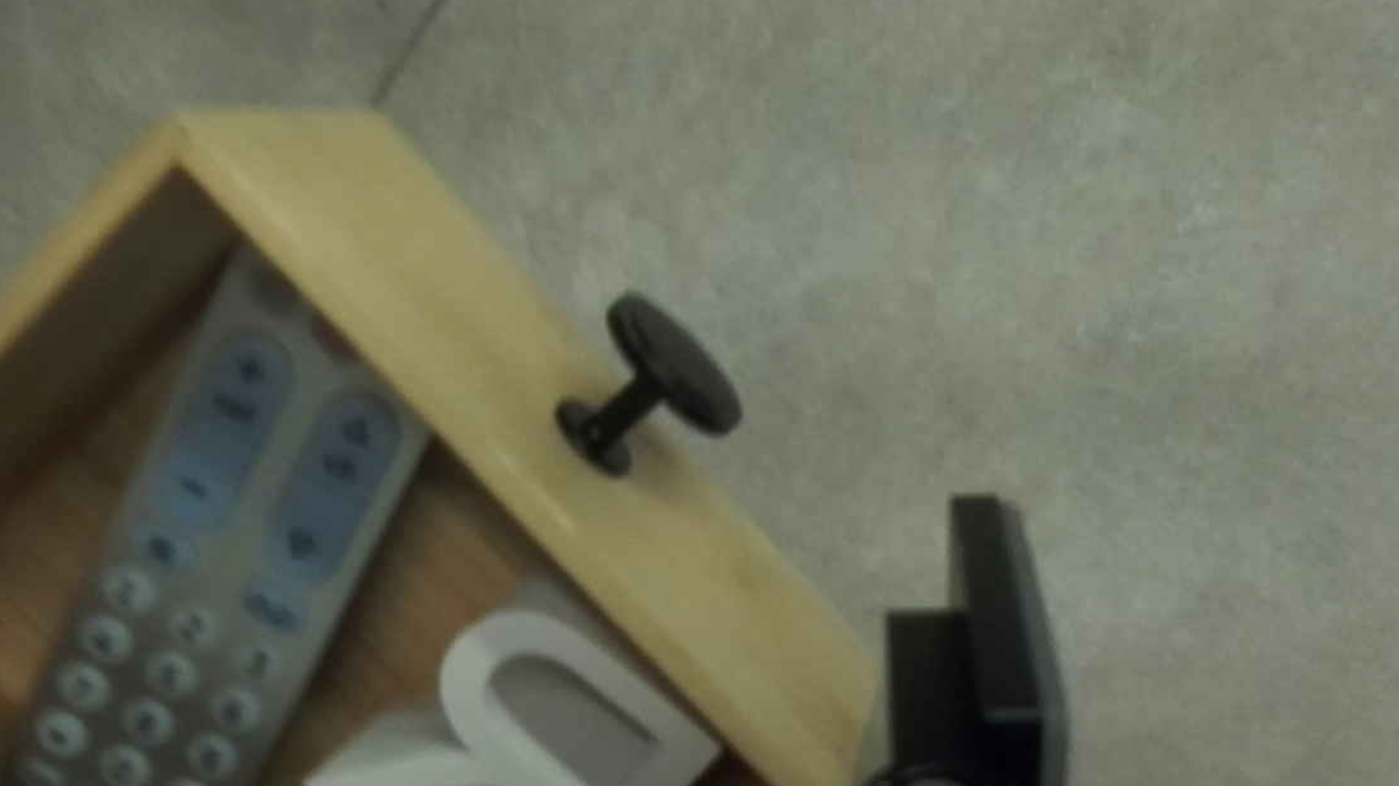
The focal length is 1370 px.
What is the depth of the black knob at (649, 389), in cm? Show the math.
Real size ≈ 3.0 cm
Endpoints: (584, 455), (697, 341)
Apparent size = √((697 − 584)² + (455 − 341)²) = 161 px
Depth = focal length × real size ÷ apparent size = 1370 × 3.0 ÷ 161 = 25.5 cm
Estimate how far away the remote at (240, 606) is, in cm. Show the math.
Real size ≈ 4.8 cm
Endpoints: (104, 543), (326, 647)
Apparent size = √((326 − 104)² + (647 − 543)²) = 245 px
Depth = focal length × real size ÷ apparent size = 1370 × 4.8 ÷ 245 = 26.8 cm
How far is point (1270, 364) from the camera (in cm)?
34.9
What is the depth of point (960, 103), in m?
0.339
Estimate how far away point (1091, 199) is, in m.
0.342
